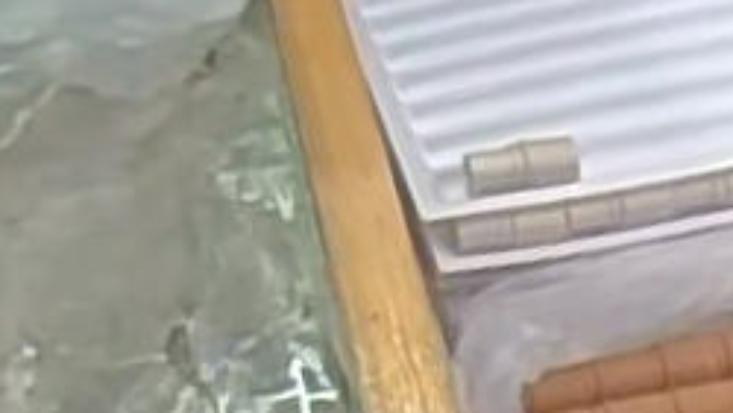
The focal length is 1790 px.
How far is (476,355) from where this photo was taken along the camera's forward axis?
820mm

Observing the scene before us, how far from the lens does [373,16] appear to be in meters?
1.06

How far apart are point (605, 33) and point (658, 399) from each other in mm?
251

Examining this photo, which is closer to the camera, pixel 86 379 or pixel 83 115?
pixel 86 379

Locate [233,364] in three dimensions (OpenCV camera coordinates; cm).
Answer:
(-4.4, 5.3, 60.4)

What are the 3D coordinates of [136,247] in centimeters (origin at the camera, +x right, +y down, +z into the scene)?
(-8.4, 1.5, 66.7)

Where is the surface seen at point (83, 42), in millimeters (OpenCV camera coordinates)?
(-107, -62, 687)

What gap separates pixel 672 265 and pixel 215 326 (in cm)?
30.9

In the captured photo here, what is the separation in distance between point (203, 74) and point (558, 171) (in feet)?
0.81

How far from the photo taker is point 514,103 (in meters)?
0.98

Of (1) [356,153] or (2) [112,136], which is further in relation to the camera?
(2) [112,136]

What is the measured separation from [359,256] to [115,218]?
120mm

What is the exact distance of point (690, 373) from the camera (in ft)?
2.87

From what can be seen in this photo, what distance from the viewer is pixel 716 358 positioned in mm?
878

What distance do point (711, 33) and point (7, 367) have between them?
0.53 m

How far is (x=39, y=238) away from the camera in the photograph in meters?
0.67

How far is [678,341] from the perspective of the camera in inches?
34.66

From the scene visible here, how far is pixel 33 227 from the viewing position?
0.67 metres

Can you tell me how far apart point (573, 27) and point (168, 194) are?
40.0cm

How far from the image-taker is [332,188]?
0.63 metres
